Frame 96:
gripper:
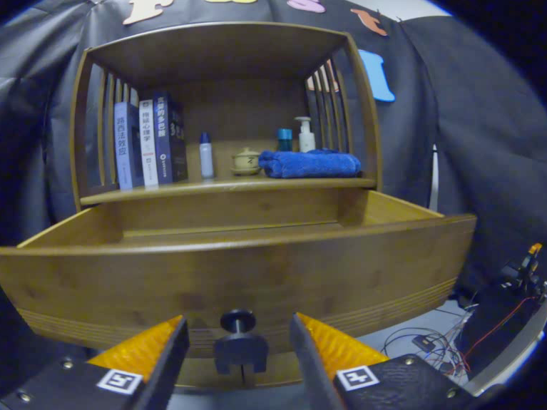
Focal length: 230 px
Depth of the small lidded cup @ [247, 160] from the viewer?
About 580 millimeters.
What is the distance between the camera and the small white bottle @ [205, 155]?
Close to 574 millimeters.
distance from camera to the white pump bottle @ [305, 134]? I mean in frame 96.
Roughly 636 millimeters from the viewpoint.
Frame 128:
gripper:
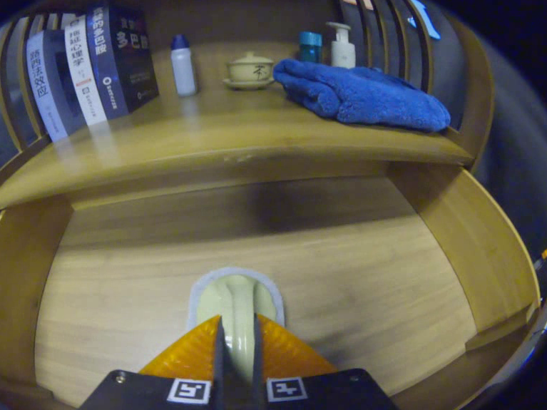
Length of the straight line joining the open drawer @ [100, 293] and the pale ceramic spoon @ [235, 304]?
Roughly 152 millimeters.
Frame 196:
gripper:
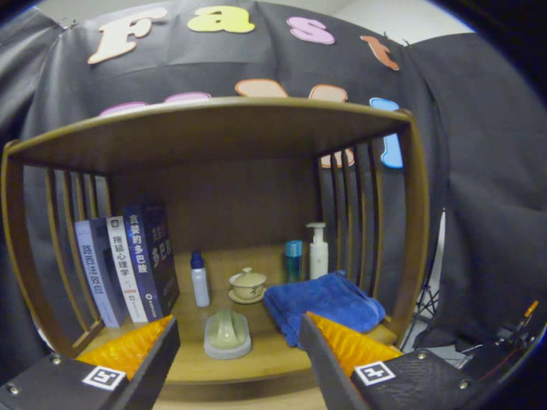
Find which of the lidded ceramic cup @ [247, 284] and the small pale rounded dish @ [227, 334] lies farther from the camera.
The lidded ceramic cup is more distant.
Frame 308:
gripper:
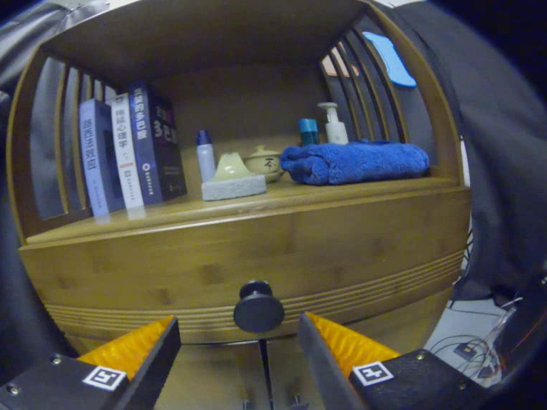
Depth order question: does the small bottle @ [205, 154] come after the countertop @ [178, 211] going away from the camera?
Yes.
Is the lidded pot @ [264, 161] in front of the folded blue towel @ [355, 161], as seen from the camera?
No.
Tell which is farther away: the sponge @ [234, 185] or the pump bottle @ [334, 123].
That would be the pump bottle.
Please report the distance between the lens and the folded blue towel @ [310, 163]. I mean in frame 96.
The camera is 421 millimeters from the folded blue towel @ [310, 163].
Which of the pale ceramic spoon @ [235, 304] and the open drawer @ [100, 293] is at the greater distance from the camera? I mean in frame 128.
It's the open drawer.
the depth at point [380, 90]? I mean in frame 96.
782 millimeters or so.
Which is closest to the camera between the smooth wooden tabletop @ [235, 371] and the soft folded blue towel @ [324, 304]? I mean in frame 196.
The smooth wooden tabletop is closest.
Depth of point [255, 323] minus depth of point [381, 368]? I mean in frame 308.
Point [255, 323] is farther by 77 millimeters.
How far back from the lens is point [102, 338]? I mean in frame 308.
Roughly 166 millimeters from the viewpoint.
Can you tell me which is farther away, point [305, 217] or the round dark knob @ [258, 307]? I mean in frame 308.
Farther: point [305, 217]
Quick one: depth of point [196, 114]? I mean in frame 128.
222 millimeters from the camera.
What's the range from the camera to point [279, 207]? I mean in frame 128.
About 278 millimeters.
